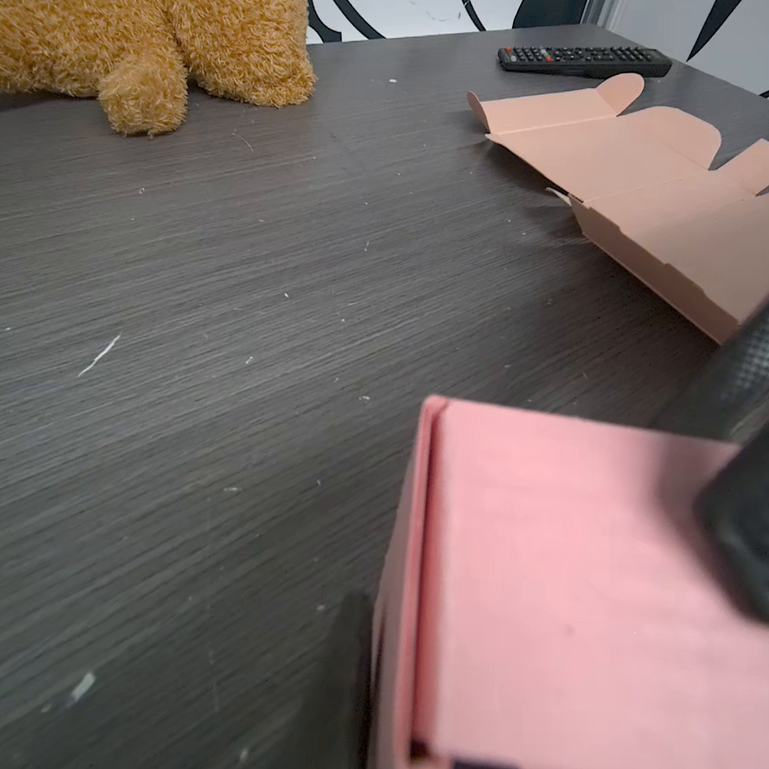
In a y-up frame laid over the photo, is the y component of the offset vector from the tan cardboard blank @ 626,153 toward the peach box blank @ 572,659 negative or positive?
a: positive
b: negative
b: negative

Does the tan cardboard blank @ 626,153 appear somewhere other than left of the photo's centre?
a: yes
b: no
a: yes

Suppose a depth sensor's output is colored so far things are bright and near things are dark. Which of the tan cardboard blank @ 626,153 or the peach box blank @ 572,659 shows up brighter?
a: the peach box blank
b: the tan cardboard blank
b: the tan cardboard blank

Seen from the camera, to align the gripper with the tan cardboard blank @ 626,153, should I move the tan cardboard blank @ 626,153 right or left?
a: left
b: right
a: left

